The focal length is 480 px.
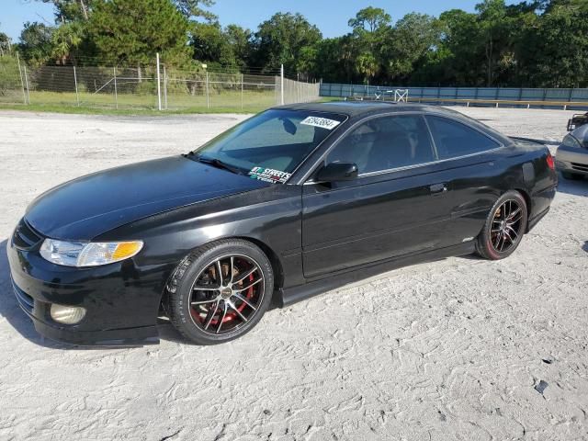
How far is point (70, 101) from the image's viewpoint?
26.0 meters

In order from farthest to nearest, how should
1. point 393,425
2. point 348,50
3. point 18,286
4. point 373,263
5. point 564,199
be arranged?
point 348,50 → point 564,199 → point 373,263 → point 18,286 → point 393,425

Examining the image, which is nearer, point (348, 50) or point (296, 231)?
point (296, 231)

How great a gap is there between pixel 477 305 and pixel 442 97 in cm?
5026

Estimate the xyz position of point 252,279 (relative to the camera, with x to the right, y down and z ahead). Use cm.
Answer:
(-27, 38, 310)

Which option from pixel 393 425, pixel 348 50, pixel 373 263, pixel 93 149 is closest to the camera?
pixel 393 425

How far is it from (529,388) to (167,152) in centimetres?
870

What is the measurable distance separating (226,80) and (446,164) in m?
27.2

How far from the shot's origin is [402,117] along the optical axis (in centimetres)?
394

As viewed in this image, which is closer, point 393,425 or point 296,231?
point 393,425

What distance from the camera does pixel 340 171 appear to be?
3242 mm

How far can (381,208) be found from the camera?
140 inches

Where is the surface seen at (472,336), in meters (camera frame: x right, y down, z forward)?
(1.19, 0.77, 3.21)

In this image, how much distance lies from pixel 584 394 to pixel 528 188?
7.83 feet

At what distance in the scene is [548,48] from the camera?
170ft

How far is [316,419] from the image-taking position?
240 centimetres

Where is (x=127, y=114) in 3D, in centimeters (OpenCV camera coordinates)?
(-767, -488, 2217)

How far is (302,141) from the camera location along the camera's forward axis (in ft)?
12.1

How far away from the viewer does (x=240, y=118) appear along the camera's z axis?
22.5 metres

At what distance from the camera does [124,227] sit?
2.73 m

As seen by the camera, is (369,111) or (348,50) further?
(348,50)

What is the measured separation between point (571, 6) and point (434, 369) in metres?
70.3

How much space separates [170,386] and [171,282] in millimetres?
569
